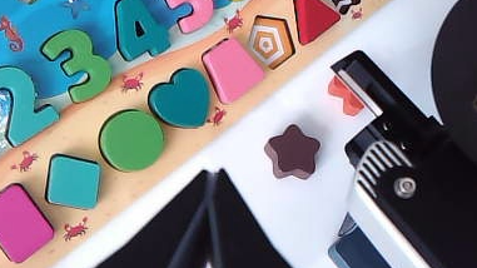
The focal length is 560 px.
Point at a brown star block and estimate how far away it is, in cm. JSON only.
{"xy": [292, 150], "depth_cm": 34.9}
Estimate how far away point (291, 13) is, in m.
0.381
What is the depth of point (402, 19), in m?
0.420
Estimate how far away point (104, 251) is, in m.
0.307
